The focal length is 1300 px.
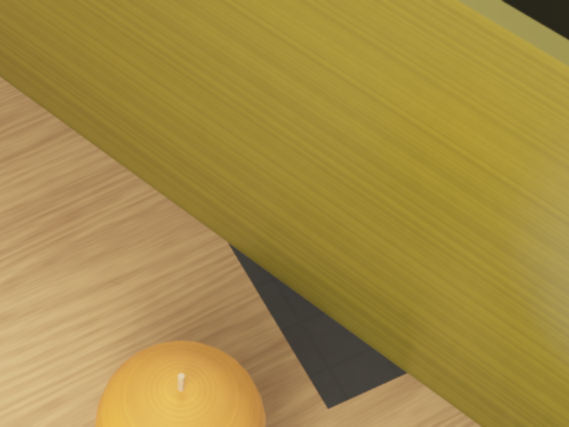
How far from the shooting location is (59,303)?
59.2cm

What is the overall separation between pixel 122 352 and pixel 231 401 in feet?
0.302

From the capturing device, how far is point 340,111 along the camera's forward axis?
0.490 meters

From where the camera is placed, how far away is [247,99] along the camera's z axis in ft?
1.730

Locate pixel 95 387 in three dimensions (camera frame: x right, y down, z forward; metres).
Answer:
(-0.083, 0.076, 0.569)

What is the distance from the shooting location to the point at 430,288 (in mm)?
527

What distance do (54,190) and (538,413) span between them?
0.830 ft

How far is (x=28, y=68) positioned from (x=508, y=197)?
0.926 ft

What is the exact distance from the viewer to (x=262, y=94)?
51.8cm

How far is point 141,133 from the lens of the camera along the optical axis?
60.5 cm

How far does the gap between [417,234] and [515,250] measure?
0.155ft

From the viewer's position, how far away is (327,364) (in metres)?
0.583

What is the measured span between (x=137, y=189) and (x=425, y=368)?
16.7 centimetres

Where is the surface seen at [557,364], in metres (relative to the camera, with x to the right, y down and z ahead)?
(0.105, 0.058, 0.502)

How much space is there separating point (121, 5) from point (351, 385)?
19.4 cm

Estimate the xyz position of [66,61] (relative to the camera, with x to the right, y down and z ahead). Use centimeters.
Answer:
(-10.3, -7.1, 60.9)

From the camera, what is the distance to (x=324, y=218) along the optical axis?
0.546 m

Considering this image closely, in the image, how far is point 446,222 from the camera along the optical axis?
0.491 meters
